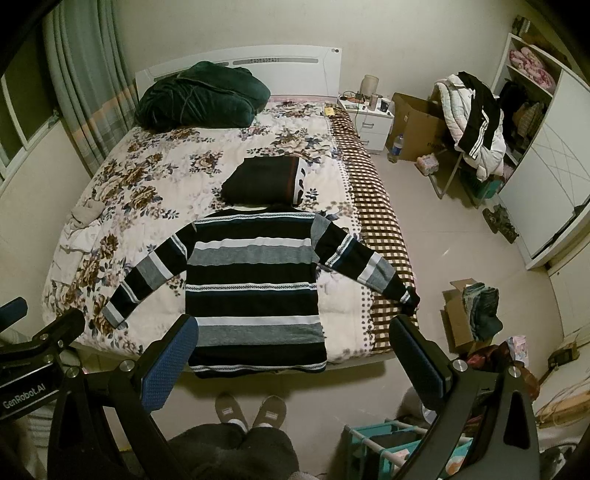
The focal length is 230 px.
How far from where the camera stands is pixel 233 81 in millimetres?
1173

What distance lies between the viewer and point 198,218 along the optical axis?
82.8cm

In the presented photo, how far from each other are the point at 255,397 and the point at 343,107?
195.9 centimetres

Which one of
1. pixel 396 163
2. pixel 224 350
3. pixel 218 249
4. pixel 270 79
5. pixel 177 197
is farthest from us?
pixel 396 163

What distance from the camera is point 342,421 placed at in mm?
848

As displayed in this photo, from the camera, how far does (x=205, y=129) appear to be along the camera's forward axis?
3.936 feet

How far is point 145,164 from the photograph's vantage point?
1.00 metres

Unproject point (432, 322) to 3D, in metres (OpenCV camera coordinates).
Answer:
(0.818, 0.418, 1.108)

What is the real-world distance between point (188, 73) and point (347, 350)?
1.77m

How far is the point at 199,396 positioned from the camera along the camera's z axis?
2.849 feet

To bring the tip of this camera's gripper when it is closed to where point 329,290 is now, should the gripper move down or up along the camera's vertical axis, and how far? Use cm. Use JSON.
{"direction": "down", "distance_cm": 8.4}

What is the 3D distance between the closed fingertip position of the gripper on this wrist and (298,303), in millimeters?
539

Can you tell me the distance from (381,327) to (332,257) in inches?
10.81

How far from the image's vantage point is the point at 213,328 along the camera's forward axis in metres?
0.62

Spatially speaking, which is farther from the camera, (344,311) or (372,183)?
(372,183)

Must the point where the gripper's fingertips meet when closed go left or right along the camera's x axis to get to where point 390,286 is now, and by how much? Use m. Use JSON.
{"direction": "right", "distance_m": 0.314}

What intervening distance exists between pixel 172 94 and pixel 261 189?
1.03 meters

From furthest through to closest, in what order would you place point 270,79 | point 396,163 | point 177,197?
point 396,163, point 270,79, point 177,197

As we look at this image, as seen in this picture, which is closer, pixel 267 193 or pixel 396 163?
pixel 267 193

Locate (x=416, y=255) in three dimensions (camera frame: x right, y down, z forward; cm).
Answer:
(81.4, 3.3, 134.9)

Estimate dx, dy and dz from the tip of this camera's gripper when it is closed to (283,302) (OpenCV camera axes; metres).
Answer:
(-0.030, 0.115, 0.525)

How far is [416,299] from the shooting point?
2.163 feet

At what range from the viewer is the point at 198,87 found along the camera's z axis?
3.569 feet

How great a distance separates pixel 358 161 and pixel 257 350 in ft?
3.11

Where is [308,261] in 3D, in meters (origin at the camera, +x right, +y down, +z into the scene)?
(0.048, 0.033, 0.718)

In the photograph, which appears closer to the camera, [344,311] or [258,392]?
[344,311]

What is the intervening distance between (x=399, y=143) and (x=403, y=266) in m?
1.47
